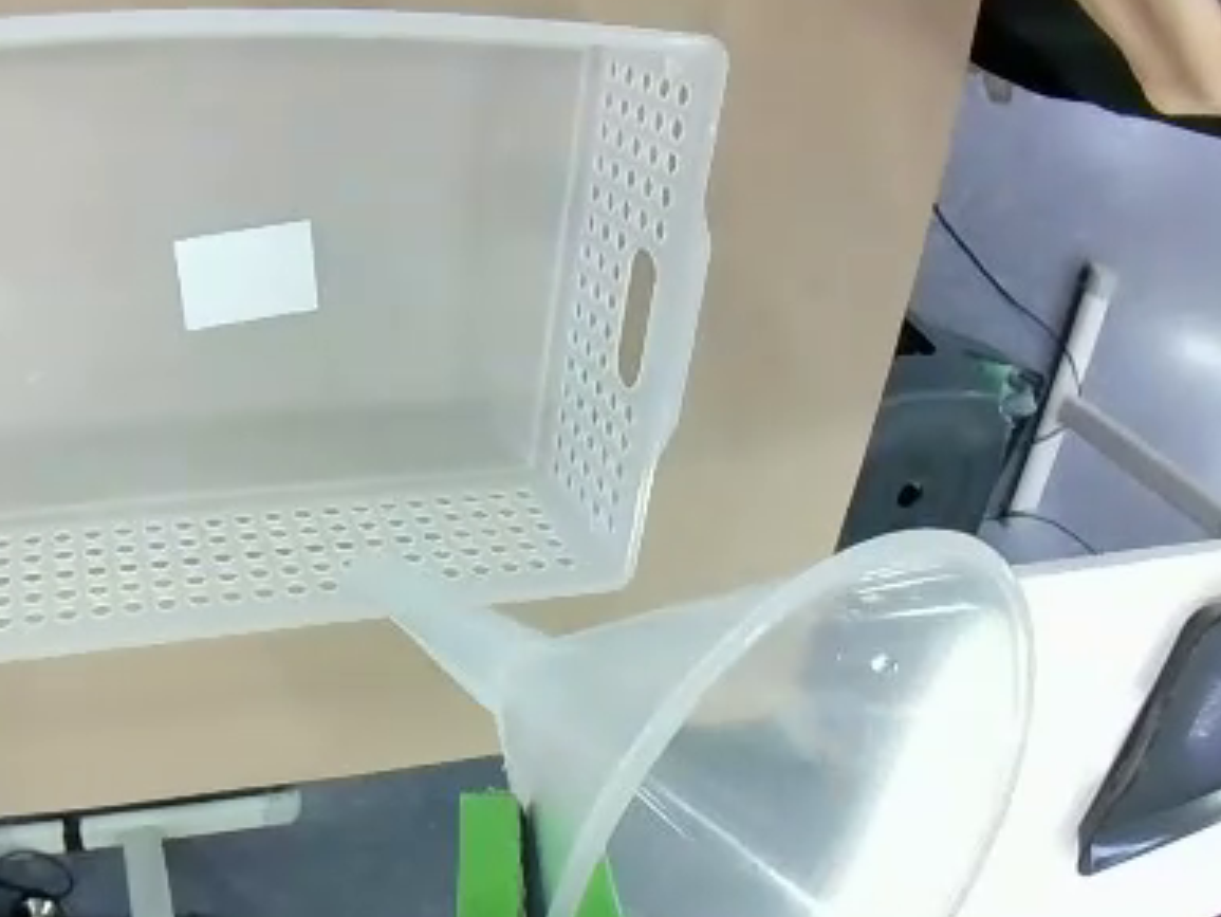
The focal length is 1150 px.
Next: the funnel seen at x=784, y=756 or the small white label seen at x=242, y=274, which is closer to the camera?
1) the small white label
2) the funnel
2) the funnel
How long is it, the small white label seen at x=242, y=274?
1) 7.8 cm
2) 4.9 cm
2) 4.9 cm
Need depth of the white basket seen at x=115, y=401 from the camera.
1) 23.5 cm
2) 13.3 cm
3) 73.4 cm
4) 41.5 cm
4) 41.5 cm
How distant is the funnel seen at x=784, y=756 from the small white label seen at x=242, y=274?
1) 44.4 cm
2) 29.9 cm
2) 29.9 cm
